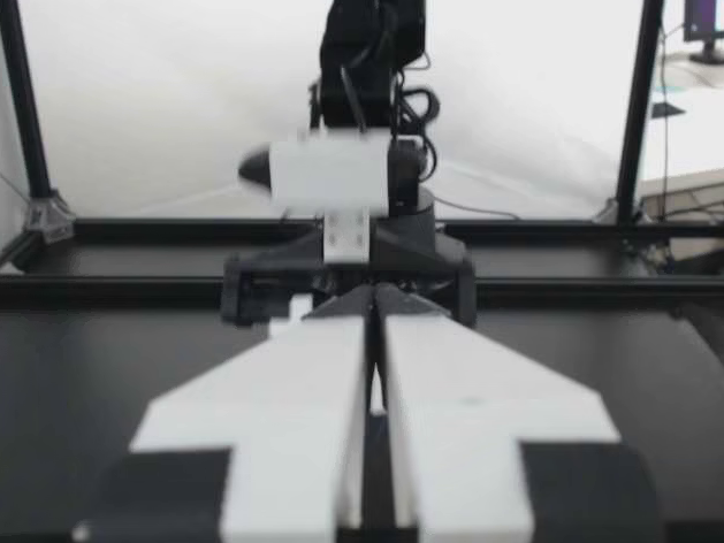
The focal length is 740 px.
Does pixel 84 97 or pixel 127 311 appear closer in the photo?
pixel 127 311

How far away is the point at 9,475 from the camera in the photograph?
0.54m

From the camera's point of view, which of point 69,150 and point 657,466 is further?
point 69,150

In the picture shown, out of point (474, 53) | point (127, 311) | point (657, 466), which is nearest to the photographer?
point (657, 466)

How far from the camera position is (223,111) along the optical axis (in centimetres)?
95.8

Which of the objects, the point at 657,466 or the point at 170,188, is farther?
the point at 170,188

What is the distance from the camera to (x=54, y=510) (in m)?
0.51

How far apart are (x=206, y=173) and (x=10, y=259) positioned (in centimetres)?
26.7

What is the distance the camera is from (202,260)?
876 millimetres

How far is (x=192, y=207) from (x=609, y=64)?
1.875ft

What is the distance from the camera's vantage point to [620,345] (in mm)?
687

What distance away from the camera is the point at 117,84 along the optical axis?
0.93 metres

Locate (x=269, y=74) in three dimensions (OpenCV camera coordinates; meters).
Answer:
(-0.118, -0.253, 0.943)

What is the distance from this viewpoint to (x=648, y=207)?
103.8cm

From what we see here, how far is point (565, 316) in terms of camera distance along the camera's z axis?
0.74 meters

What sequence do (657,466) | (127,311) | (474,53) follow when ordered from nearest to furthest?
(657,466) < (127,311) < (474,53)

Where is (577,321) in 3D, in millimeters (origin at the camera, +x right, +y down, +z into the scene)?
(215, 50, 728)

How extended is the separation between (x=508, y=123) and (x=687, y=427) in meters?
0.50

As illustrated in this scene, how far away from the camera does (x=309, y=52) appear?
3.071 ft

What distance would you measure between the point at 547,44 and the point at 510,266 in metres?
0.29

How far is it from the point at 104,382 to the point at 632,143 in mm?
665

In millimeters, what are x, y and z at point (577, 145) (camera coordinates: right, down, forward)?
(279, -164, 944)

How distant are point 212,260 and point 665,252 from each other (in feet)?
1.82
